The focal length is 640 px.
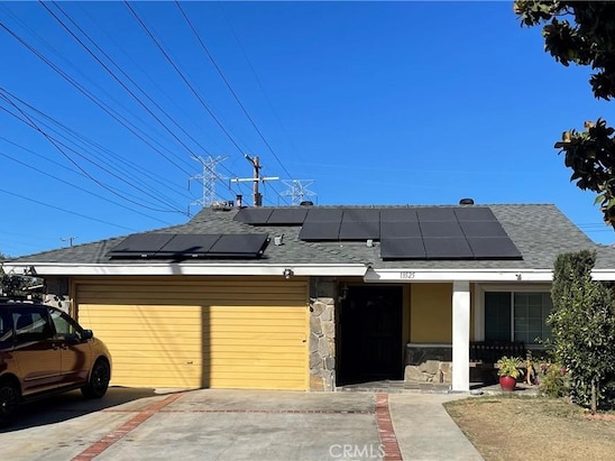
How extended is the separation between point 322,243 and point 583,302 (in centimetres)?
590

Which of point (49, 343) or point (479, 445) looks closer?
point (479, 445)

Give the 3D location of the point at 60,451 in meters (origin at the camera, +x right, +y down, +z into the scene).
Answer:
(-3.04, 2.72, 7.83)

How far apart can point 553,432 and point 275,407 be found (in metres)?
4.36

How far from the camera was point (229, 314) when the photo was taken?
1337cm

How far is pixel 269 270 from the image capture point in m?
12.6

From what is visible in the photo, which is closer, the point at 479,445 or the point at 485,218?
the point at 479,445

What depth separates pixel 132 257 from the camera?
13403mm

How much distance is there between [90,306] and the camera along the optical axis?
1363cm

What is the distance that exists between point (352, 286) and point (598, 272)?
5222mm

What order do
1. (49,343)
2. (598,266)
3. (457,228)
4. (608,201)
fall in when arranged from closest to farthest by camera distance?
1. (608,201)
2. (49,343)
3. (598,266)
4. (457,228)

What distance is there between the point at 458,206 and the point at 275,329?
6.90 m

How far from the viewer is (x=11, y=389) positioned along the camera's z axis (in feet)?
29.9

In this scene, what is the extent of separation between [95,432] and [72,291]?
5346 millimetres

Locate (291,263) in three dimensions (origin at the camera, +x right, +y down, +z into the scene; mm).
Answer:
(-321, 638, 12613)

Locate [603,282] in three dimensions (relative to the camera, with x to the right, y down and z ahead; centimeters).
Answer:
(536, 94, 1185)

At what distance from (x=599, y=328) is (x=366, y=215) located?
7.44 metres

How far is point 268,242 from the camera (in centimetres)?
1445

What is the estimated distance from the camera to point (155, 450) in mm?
7958

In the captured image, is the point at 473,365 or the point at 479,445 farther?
the point at 473,365

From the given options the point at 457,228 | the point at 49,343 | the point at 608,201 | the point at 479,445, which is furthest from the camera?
the point at 457,228

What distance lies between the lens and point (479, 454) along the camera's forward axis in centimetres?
777

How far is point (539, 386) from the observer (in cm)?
1284
